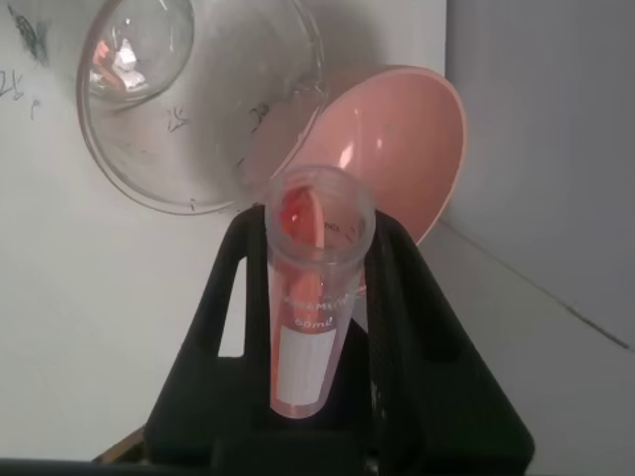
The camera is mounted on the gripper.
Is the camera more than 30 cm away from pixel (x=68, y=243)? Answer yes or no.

No

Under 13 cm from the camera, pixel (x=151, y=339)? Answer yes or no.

No

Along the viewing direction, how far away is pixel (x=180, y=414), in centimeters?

Pixel (x=180, y=414) sits about 6.7 cm away.

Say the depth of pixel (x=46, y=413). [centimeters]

Somewhere near 29.2 cm.

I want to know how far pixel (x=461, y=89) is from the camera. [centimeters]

About 34.4 cm.

